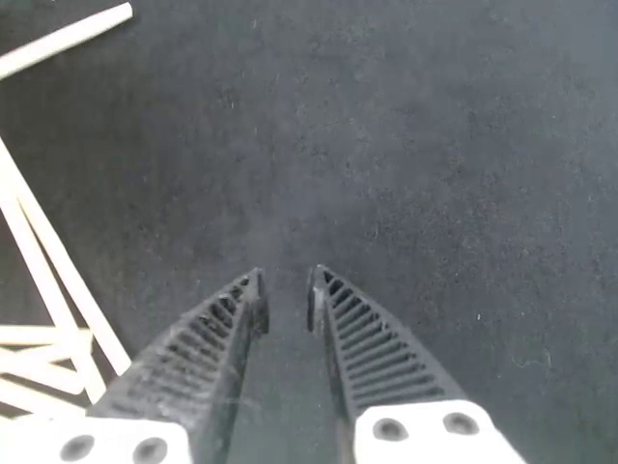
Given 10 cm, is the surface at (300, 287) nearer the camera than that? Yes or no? no
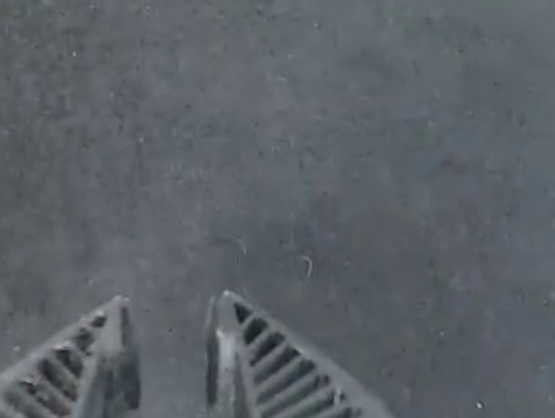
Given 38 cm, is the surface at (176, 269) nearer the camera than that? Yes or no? yes
